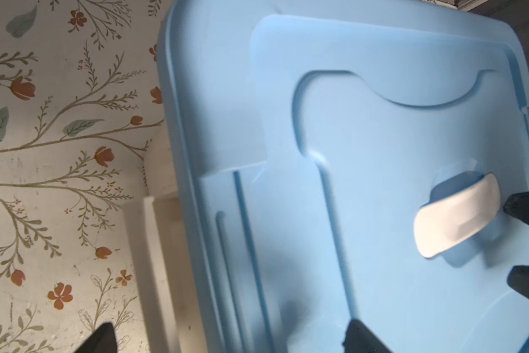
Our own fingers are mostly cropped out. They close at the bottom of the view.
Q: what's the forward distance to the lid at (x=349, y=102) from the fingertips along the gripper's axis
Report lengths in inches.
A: 2.7 inches
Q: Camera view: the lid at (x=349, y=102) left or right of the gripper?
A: right
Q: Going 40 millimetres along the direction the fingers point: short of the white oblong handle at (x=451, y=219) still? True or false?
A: true
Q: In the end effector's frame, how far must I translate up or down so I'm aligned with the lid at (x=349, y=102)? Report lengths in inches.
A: 2.2 inches up
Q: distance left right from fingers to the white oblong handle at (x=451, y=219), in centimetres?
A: 12.5 centimetres right
